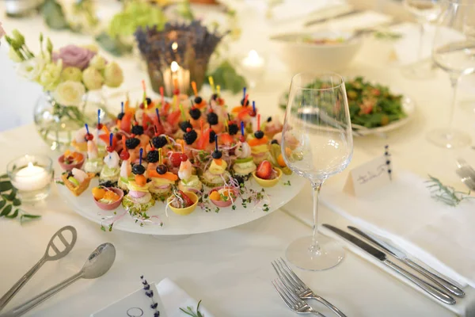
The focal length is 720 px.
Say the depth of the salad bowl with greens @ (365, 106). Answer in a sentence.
The salad bowl with greens @ (365, 106) sits about 116.4 centimetres away.
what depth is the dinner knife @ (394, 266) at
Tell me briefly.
Close to 85.6 centimetres.
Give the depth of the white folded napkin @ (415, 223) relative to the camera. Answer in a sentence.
The depth is 92.5 centimetres.
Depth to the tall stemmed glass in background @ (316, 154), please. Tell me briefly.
Maybe 86.5 centimetres.
